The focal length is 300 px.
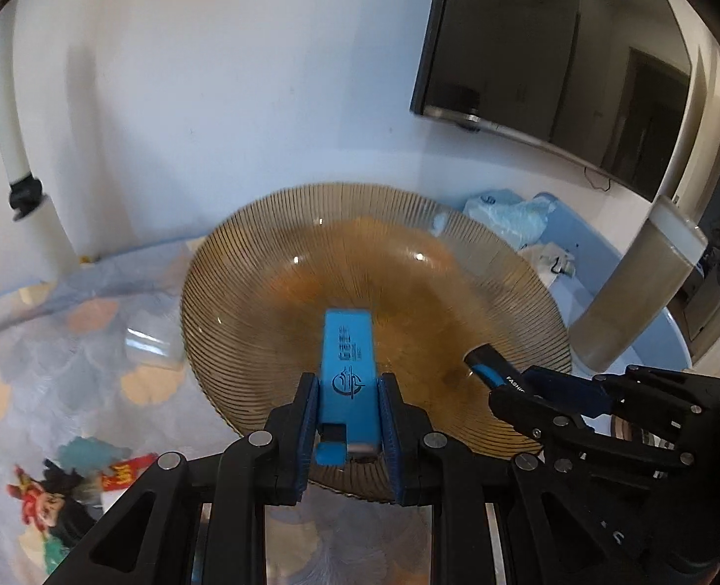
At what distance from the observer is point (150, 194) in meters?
0.25

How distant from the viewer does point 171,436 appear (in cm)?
15.6

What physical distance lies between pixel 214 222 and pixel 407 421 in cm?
30.9

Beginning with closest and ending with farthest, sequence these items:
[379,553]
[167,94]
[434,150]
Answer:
[379,553] < [167,94] < [434,150]

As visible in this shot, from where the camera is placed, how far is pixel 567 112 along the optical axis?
25.1cm

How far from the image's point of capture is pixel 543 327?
0.684 ft

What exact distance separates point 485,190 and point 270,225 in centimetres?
36.6

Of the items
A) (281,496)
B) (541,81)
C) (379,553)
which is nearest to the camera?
(281,496)

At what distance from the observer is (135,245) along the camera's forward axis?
0.901 feet

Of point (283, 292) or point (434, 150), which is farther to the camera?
point (434, 150)

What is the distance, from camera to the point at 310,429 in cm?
8.8

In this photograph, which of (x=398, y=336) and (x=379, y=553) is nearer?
(x=379, y=553)

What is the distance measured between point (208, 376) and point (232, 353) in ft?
0.14

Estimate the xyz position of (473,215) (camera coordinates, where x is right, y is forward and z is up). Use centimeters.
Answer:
(15.0, 37.2, 10.3)

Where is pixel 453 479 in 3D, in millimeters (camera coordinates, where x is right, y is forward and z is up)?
(22, 58, -43)

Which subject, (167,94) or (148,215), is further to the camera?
(148,215)

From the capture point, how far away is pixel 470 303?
0.28 metres

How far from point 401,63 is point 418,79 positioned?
100 mm

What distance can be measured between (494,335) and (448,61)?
0.769ft

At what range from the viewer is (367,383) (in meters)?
0.11

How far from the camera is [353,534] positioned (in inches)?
5.31

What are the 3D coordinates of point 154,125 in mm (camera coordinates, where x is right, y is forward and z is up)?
(-191, 206, 161)

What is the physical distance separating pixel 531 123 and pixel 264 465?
14.09 inches
